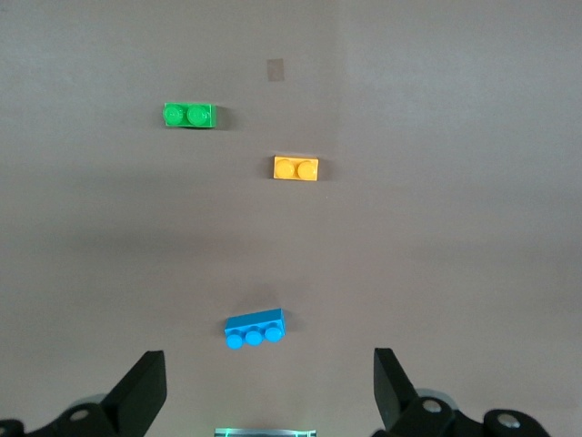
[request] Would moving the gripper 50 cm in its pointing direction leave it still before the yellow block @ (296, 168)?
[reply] No.
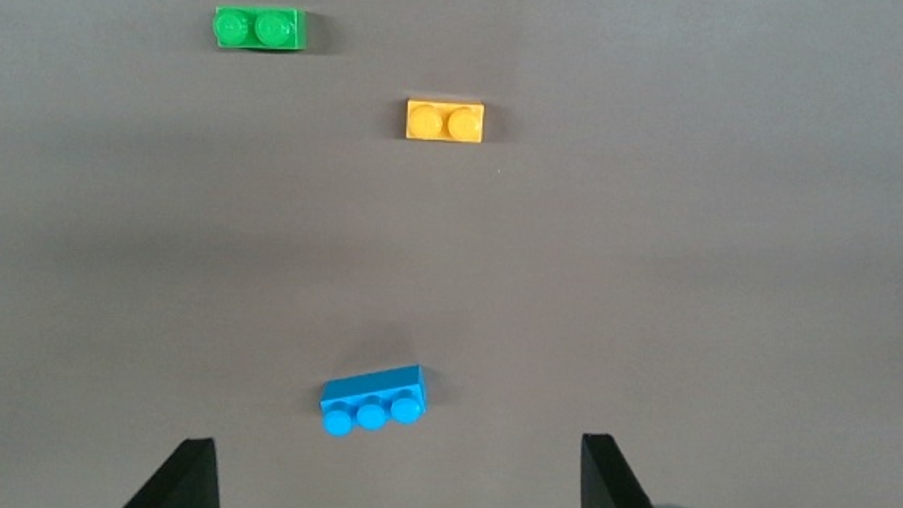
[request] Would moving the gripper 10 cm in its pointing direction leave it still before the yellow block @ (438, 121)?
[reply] Yes.
